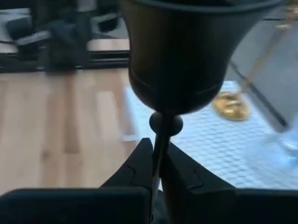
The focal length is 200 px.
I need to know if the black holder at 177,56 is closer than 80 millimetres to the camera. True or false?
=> true
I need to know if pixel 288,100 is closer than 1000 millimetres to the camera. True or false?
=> false
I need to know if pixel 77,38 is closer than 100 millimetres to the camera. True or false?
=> false
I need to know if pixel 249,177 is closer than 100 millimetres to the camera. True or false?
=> false
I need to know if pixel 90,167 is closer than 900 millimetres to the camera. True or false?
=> true
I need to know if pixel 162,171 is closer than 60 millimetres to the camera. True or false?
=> false
